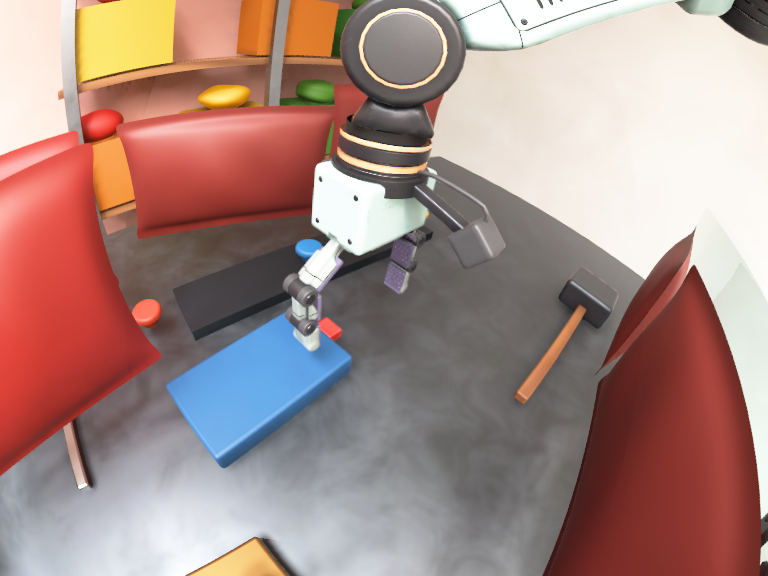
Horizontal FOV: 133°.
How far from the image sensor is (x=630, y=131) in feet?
2.951

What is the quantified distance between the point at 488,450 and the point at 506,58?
1484mm

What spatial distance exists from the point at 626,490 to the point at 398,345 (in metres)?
0.277

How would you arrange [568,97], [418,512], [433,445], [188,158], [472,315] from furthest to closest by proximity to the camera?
[568,97] → [472,315] → [188,158] → [433,445] → [418,512]

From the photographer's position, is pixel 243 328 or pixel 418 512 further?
pixel 243 328

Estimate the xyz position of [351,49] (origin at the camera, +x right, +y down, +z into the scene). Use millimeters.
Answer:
(-17, -126, 143)

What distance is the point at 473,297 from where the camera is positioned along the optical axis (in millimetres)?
459

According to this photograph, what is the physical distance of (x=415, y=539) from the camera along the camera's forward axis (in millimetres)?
212

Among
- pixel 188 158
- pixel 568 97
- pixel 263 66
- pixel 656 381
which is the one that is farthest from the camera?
pixel 263 66

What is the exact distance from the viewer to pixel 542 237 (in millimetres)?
660

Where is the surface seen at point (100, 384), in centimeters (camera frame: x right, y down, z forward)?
(-21.5, 7.3, 17.9)

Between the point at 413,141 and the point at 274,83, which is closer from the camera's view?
the point at 413,141

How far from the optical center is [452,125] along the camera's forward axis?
146.7 cm

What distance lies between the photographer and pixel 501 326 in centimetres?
42.3

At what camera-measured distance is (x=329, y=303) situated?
40.1 cm

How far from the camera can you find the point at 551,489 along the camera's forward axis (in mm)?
255

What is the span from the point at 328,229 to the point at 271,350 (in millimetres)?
141

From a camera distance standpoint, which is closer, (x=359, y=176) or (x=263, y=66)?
(x=359, y=176)

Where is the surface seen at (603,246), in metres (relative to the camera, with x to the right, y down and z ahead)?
(0.906, -0.171, 1.156)

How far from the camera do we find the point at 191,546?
170mm

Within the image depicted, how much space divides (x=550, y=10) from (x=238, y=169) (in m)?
0.345

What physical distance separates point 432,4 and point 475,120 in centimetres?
145.3

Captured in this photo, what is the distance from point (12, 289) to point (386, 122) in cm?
23.4
